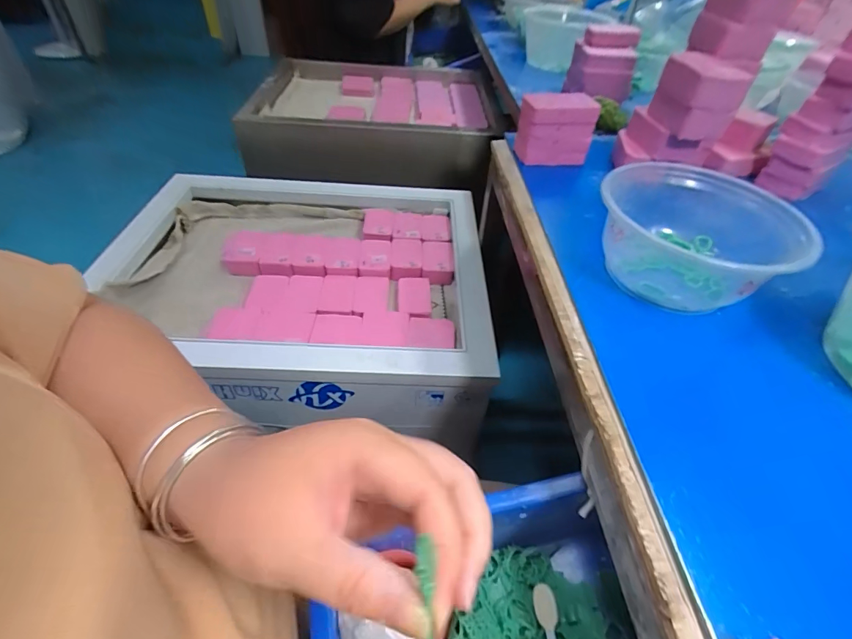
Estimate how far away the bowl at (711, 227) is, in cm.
31.0
